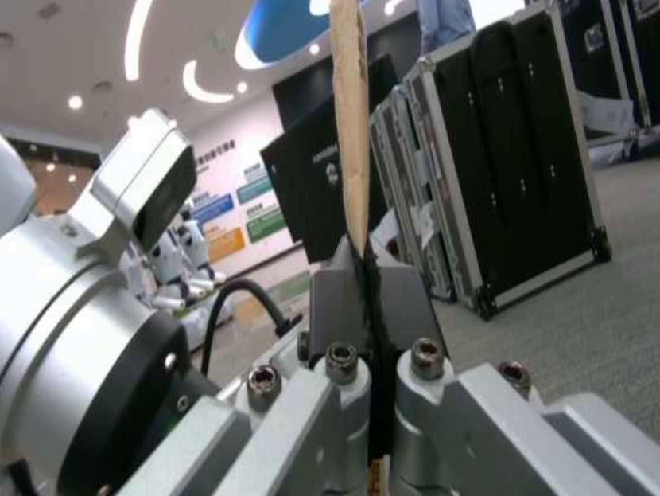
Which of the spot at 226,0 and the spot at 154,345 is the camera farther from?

the spot at 226,0

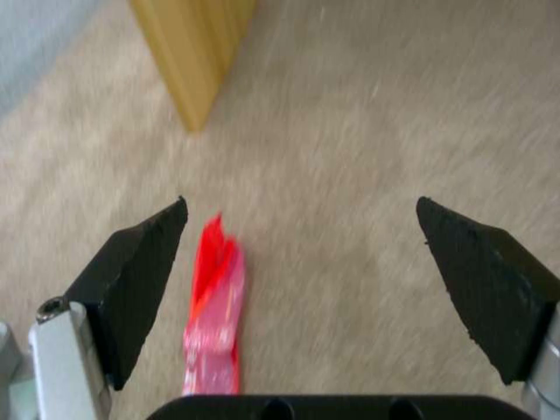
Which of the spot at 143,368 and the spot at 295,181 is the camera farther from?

the spot at 295,181

